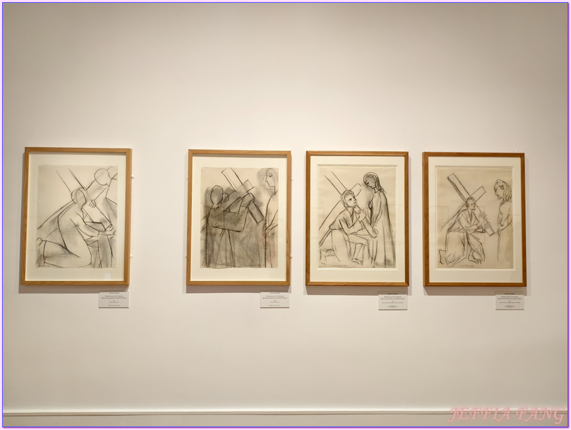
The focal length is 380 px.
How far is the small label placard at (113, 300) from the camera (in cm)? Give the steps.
Opposite edges: (98, 299), (128, 299)
Physical size ≈ 19.0 cm
Size in the image = 128 − 98 = 30 px
Depth = focal length × physical size / size in the image = 380 × 19.0 / 30 = 240.7 cm
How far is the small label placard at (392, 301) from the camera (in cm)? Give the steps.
Opposite edges: (378, 301), (407, 301)
Physical size ≈ 18.9 cm
Size in the image = 407 − 378 = 29 px
Depth = focal length × physical size / size in the image = 380 × 18.9 / 29 = 247.7 cm
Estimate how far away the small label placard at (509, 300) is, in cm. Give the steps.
Opposite edges: (495, 301), (524, 301)
Physical size ≈ 18.9 cm
Size in the image = 524 − 495 = 29 px
Depth = focal length × physical size / size in the image = 380 × 18.9 / 29 = 247.7 cm
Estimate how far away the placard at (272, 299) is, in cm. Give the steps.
Opposite edges: (259, 299), (289, 299)
Physical size ≈ 18.7 cm
Size in the image = 289 − 259 = 30 px
Depth = focal length × physical size / size in the image = 380 × 18.7 / 30 = 236.9 cm
